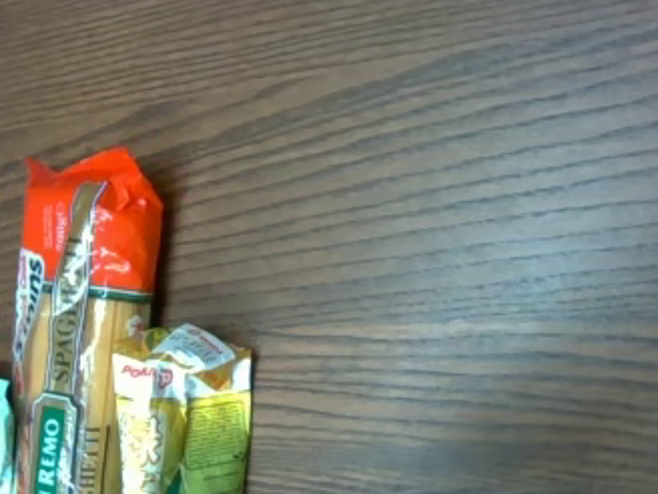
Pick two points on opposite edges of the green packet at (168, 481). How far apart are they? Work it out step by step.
Actual size ≈ 5.9 cm
Edge pixels: (115, 478), (241, 486)
Apparent size = √((241 - 115)² + (486 - 478)²) = 126 px
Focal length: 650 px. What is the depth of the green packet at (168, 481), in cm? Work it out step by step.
Depth = focal length · actual size / apparent size = 650 · 5.9 / 126 = 30.4 cm
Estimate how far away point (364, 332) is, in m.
0.300
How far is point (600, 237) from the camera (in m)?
0.267
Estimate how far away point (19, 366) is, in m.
0.321
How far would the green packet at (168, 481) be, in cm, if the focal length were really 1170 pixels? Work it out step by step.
Depth = focal length · actual size / apparent size = 1170 · 5.9 / 126 = 54.8 cm
